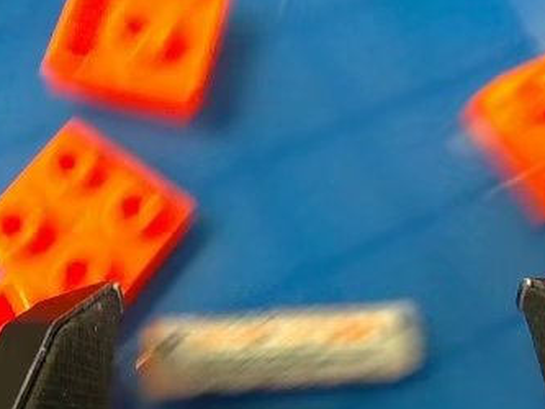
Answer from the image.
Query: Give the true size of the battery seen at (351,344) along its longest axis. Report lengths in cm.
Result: Approximately 5.6 cm
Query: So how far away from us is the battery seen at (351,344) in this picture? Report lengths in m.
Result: Approximately 0.124 m
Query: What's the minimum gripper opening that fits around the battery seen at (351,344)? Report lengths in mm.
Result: Approximately 15 mm
